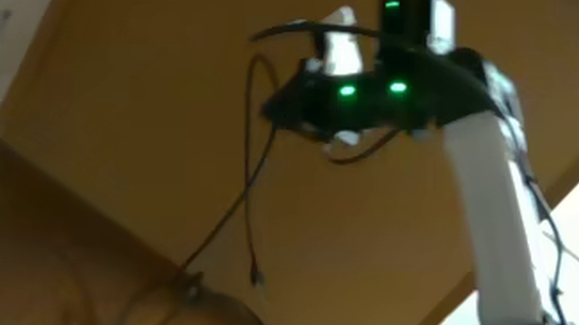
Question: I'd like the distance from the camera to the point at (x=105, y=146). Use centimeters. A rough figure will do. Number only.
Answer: 107

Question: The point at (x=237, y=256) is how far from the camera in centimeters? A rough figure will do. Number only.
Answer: 106

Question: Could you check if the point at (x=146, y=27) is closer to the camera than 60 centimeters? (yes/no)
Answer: no

